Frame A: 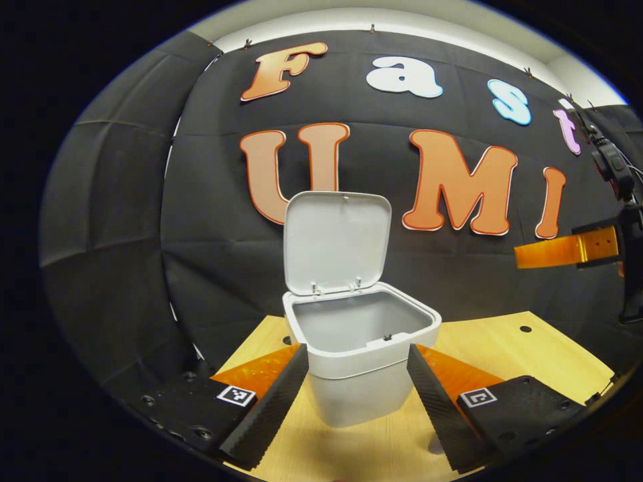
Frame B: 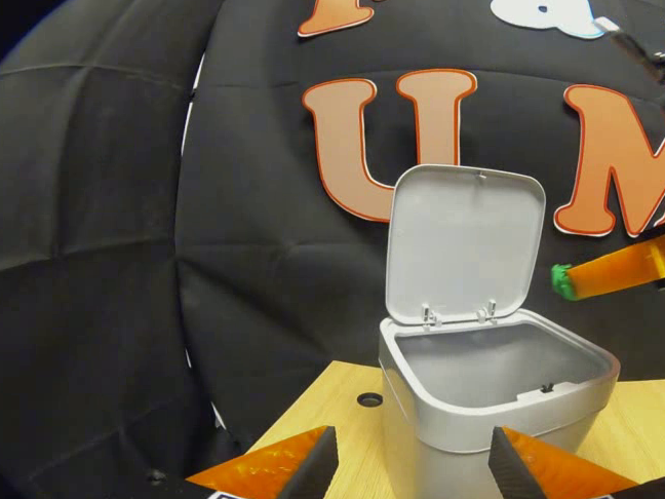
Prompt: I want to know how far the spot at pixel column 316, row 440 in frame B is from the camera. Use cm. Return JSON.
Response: {"value_cm": 12.2}

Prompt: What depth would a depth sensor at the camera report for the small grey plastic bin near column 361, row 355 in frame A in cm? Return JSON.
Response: {"value_cm": 21.1}

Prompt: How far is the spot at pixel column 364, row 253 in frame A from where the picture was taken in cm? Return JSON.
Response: {"value_cm": 41.8}

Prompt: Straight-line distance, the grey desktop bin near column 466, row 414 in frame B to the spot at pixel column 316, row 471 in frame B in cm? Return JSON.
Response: {"value_cm": 14.4}

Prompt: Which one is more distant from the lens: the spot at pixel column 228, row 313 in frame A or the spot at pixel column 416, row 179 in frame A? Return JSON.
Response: {"value": "spot at pixel column 228, row 313 in frame A"}

